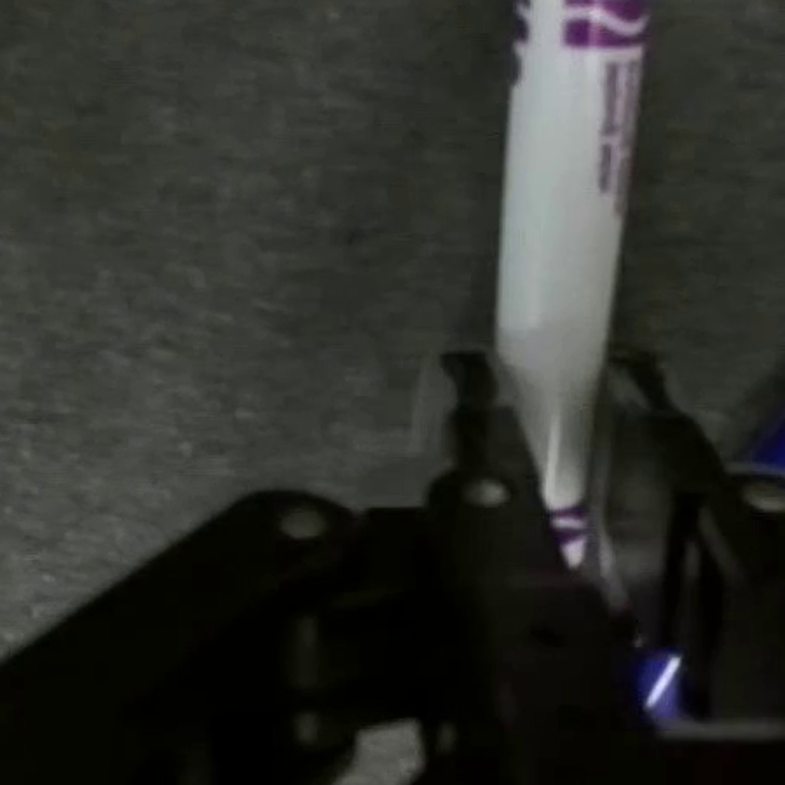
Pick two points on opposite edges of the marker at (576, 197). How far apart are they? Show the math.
Actual size: about 1.5 cm
Edges: (502, 192), (627, 201)
Apparent size = sqrt((627 - 502)^2 + (201 - 192)^2) = 125 px
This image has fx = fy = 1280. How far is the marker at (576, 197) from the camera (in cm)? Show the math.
Distance = focal length * actual size / apparent size = 1280 * 1.5 / 125 = 15.4 cm
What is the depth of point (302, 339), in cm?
18.5
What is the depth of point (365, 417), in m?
0.190
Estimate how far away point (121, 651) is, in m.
0.101
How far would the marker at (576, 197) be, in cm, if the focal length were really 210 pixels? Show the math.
Distance = focal length * actual size / apparent size = 210 * 1.5 / 125 = 2.5 cm
